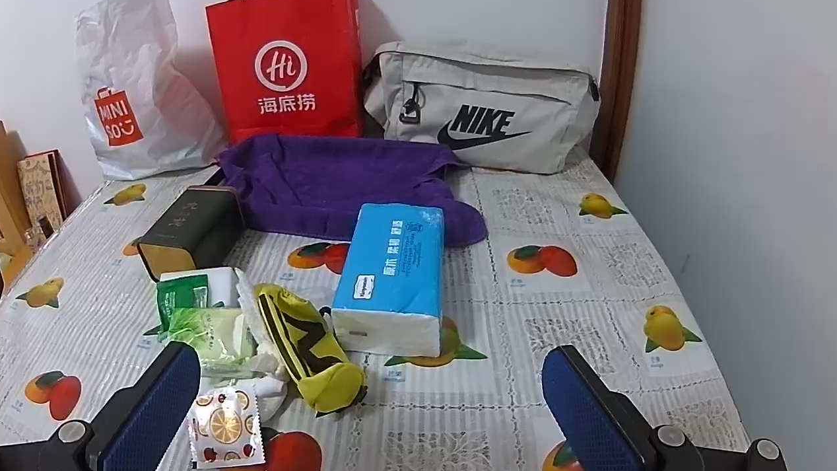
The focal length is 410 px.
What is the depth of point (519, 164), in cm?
60.1
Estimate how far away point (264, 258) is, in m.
0.463
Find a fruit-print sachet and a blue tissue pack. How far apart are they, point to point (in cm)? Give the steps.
Fruit-print sachet: pixel (225, 428), depth ≈ 27.1 cm
Blue tissue pack: pixel (393, 276), depth ≈ 34.2 cm
Difference across the image ≈ 17.3 cm
Depth difference = 34.2 − 27.1 = 7.1 cm
Total distance = √(difference across the image² + depth difference²) = √(17.3² + 7.1²) = 18.7 cm
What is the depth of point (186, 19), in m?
0.648
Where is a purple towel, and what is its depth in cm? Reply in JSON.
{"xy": [337, 183], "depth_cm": 58.8}
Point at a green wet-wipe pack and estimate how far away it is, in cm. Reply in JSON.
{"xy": [218, 339], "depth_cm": 29.5}
